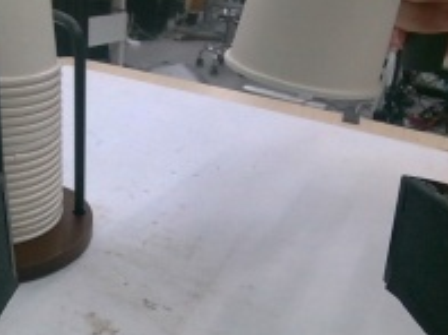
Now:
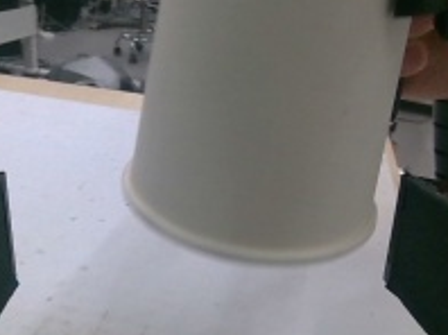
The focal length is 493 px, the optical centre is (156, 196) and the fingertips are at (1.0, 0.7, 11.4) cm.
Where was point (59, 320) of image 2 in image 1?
[163, 236]
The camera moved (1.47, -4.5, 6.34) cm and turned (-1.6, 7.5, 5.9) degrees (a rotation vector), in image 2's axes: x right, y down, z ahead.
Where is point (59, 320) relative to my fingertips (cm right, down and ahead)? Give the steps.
Same point in image 1: (163, 236)
Lens distortion: small
With the camera's turn undone = (163, 236) rotated by (1.6, -7.5, -5.9) degrees = (102, 225)
Parallax in y = 225 - 320 = -95 px
Pixels from centre = 225 - 196 = 29 px
Depth = (focal length * move down - pixels from centre * move ahead) / parallax = (493 * (-4.5) - 29 * 6.34) / (-95) = (-2218.5 - 183.86) / (-95) = -2402.36 / (-95) = 25.3 cm
Right of the camera = (x - centre x) * depth / focal length = (59 - 156) * 25.3 / 493 = -5.0 cm
Down from the camera = (y - centre y) * depth / focal length = (320 - 196) * 25.3 / 493 = 6.4 cm
From the fingertips = (right, down, depth) - fingertips = (-5.0, 6.4, 25.3) - (1.0, 0.7, 11.4) = (-6.0, 5.7, 13.9) cm
Would closing now pinch that exact spot? no
